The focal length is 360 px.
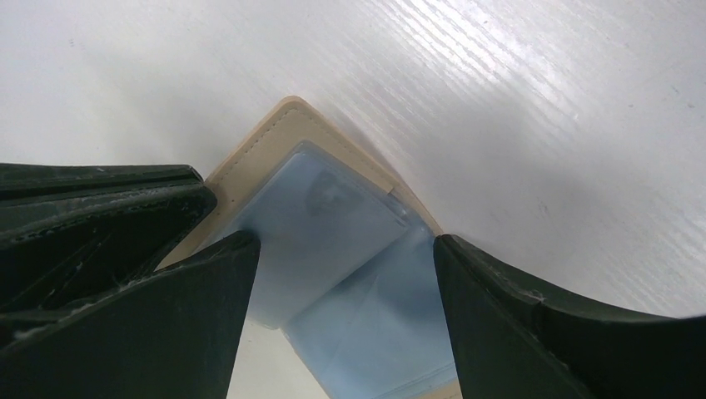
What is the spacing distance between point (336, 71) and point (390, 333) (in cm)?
12.1

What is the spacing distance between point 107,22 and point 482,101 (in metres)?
0.198

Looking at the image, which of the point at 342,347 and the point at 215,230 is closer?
the point at 215,230

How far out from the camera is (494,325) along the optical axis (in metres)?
0.090

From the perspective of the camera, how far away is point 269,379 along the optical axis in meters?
0.208

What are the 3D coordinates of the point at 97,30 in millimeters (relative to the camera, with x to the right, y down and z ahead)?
(-139, -92, 195)

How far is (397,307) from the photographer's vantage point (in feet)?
0.535

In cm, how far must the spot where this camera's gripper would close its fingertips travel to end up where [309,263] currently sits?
1.9

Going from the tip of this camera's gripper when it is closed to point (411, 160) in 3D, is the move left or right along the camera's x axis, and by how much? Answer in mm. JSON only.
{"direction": "right", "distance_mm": 29}

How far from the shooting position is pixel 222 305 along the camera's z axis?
0.110 metres

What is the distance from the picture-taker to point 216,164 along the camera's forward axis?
0.615 feet

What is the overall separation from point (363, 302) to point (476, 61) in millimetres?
113

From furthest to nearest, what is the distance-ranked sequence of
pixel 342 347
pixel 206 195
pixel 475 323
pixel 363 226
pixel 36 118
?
1. pixel 36 118
2. pixel 342 347
3. pixel 363 226
4. pixel 206 195
5. pixel 475 323

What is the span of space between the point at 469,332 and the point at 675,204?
8.9cm

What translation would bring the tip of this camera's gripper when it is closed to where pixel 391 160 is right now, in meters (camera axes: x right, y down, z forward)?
(0.020, -0.035, 0.007)

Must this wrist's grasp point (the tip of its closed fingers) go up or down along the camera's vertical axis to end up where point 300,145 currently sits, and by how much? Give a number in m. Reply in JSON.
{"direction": "up", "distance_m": 0.037}

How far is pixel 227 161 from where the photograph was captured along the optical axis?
12.7cm

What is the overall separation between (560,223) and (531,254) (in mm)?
17

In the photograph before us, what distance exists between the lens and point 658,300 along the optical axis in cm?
13.3

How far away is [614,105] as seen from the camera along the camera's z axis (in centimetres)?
12.5

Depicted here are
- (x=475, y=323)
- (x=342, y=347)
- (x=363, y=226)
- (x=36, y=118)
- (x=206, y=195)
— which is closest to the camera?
(x=475, y=323)

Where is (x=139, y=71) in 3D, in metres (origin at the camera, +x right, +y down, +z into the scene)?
(-0.113, -0.068, 0.191)

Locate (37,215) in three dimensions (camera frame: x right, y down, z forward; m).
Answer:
(-0.078, 0.004, 0.089)

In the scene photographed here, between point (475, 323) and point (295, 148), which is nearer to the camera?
point (475, 323)

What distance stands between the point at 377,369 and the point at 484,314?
9.7 centimetres

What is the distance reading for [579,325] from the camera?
0.187 feet
